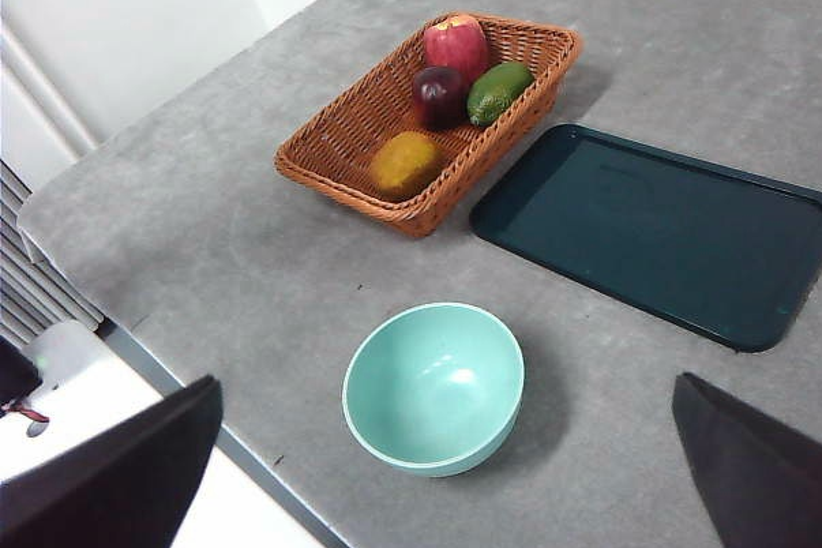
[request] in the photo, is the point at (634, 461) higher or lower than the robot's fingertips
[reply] In the photo, the point at (634, 461) appears lower than the robot's fingertips.
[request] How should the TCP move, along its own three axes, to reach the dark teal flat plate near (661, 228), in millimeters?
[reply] It's 175mm right, 96mm down and 369mm forward in the gripper's frame.
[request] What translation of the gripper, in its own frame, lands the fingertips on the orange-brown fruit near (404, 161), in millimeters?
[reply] It's 39mm left, 56mm down and 437mm forward.
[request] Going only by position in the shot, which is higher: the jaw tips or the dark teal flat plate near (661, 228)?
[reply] In the shot, the dark teal flat plate near (661, 228) appears higher than the jaw tips.
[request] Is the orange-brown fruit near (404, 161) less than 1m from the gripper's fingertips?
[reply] yes
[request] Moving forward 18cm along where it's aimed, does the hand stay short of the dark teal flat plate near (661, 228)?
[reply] yes
